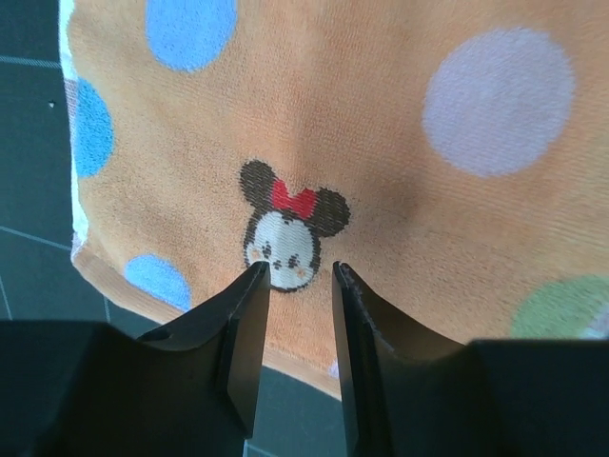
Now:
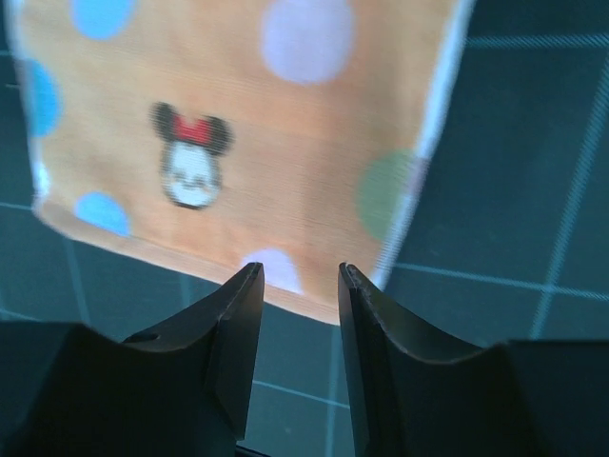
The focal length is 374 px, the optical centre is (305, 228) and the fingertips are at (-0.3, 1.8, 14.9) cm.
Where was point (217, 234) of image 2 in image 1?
[307, 326]
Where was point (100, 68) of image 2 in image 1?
[175, 104]
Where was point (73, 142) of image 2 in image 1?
[127, 188]
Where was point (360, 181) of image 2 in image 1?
[524, 301]
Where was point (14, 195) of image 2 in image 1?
[42, 228]
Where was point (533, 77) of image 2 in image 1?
out of view
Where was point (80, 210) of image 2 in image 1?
[129, 273]
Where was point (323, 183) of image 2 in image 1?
[468, 293]
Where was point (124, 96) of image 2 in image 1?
[204, 145]
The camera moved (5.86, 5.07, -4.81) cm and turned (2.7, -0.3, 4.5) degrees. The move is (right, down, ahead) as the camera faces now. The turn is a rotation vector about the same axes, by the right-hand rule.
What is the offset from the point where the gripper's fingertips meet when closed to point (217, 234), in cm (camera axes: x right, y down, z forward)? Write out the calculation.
Same point in image 1: (307, 326)
Lens distortion: small
Corrected for the turn = (307, 326) rotated by (-2.7, 0.3, -4.5) degrees = (317, 345)
Parallax in y = 345 - 234 = 111 px
Pixels from centre = 345 - 228 = 117 px
Depth = (focal length * move down - pixels from centre * move ahead) / parallax = (374 * 5.07 - 117 * (-4.81)) / 111 = (1896.18 - (-562.77)) / 111 = 2458.95 / 111 = 22.2 cm
Right of the camera = (x - centre x) * depth / focal length = (217 - 305) * 22.2 / 374 = -5.2 cm
Down from the camera = (y - centre y) * depth / focal length = (234 - 228) * 22.2 / 374 = 0.4 cm
From the fingertips = (right, down, depth) - fingertips = (-5.2, 0.4, 22.2) - (-0.3, 1.8, 14.9) = (-4.9, -1.4, 7.3) cm
Would closing now pinch that exact spot? no
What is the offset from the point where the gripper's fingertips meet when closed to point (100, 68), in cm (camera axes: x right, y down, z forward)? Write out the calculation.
Same point in image 1: (175, 104)
Lens distortion: small
Corrected for the turn = (175, 104) rotated by (-2.7, 0.3, -4.5) degrees = (170, 134)
Parallax in x = 170 - 100 = 70 px
Pixels from centre = 170 - 305 = -135 px
Depth = (focal length * move right - pixels from centre * move ahead) / parallax = (374 * 5.86 - (-135) * (-4.81)) / 70 = (2191.64 - 649.35) / 70 = 1542.29 / 70 = 22.0 cm
Right of the camera: about -12.3 cm
Down from the camera: about -9.5 cm
From the fingertips = (right, down, depth) - fingertips = (-12.3, -9.5, 22.0) - (-0.3, 1.8, 14.9) = (-12.0, -11.3, 7.1) cm
Would closing now pinch that exact spot? no
